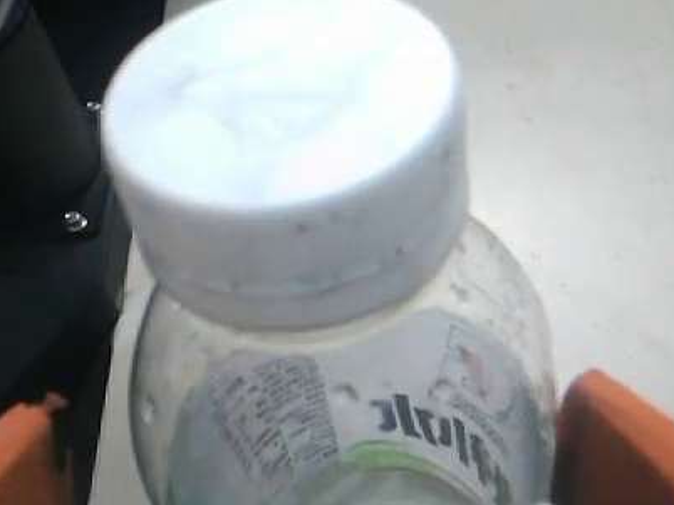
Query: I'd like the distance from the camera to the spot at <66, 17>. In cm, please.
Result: 49.2 centimeters
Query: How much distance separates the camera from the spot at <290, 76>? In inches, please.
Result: 3.6 inches
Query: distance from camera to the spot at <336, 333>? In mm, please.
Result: 93 millimeters
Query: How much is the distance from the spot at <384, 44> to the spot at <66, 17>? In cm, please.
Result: 44.9 centimeters
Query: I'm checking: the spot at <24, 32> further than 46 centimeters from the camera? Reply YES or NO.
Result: NO
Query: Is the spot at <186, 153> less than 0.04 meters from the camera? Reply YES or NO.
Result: NO
